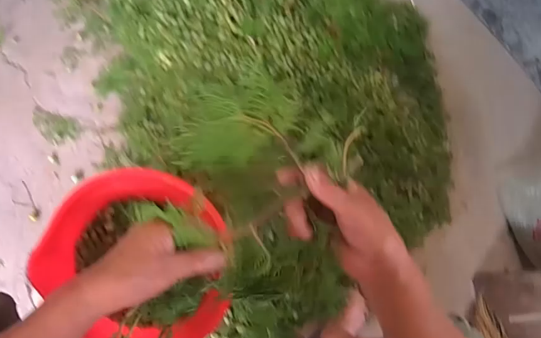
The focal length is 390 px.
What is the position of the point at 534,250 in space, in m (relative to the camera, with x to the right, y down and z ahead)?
(0.764, 0.220, 0.902)

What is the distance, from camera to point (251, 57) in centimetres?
86.2

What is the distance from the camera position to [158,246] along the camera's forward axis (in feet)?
1.03

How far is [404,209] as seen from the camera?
0.90m

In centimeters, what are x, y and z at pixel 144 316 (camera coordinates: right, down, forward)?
(-11.4, 13.5, 32.3)

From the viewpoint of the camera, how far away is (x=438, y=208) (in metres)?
0.95

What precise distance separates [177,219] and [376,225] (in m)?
0.18

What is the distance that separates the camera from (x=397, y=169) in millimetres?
911

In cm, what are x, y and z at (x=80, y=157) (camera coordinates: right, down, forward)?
(-39.8, -2.8, 74.3)

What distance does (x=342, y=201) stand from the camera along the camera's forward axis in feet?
1.14

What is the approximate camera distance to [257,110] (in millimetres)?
382

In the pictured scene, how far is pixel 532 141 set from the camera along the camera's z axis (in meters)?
1.14

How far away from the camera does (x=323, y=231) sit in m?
0.37
